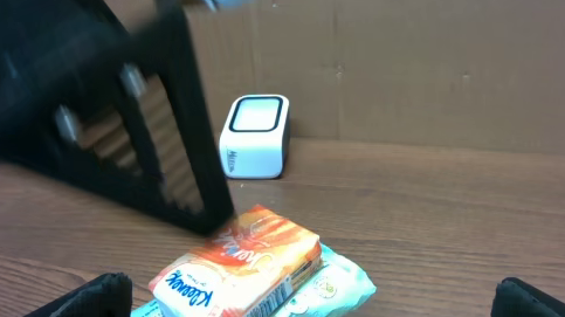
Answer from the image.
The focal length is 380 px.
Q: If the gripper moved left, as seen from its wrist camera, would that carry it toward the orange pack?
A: Yes
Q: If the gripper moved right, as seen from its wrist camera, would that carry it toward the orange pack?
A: No
